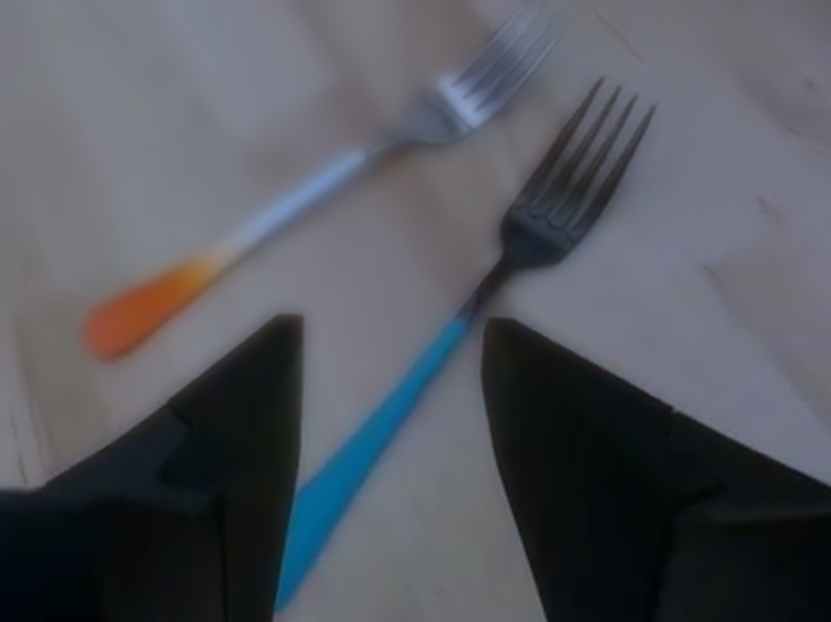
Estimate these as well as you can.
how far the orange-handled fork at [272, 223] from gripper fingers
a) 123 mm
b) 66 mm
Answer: a) 123 mm
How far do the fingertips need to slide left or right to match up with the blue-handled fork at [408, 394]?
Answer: right by 8 mm
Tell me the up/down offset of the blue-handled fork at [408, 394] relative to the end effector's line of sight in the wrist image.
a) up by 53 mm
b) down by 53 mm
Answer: b) down by 53 mm
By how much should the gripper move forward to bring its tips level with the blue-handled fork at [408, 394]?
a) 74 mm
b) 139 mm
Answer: a) 74 mm
